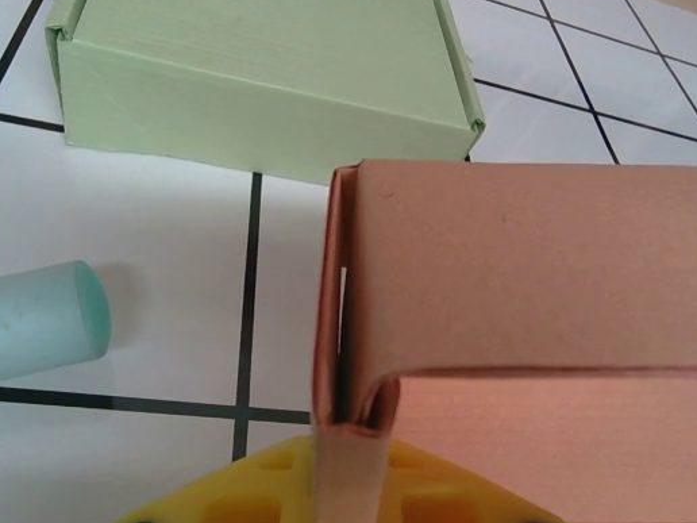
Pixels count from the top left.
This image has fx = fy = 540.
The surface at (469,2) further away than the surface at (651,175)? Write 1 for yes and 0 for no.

1

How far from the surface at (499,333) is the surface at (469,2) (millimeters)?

~362 mm

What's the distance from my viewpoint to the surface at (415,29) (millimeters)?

~232 mm

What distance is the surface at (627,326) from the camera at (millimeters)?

~53 mm

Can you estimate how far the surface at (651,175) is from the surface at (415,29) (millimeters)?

~181 mm

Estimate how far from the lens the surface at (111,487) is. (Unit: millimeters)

~132 mm

